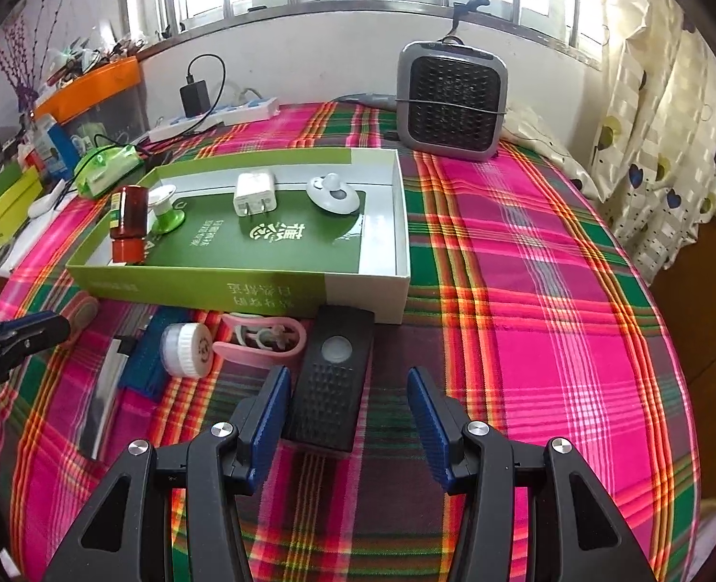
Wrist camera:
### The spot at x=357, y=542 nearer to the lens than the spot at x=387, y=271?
Yes.

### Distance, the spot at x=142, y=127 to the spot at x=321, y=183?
65.3 cm.

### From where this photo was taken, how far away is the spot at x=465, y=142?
27.0 cm.

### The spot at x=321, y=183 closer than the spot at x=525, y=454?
No.

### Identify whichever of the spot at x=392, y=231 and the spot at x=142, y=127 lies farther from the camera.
The spot at x=142, y=127.

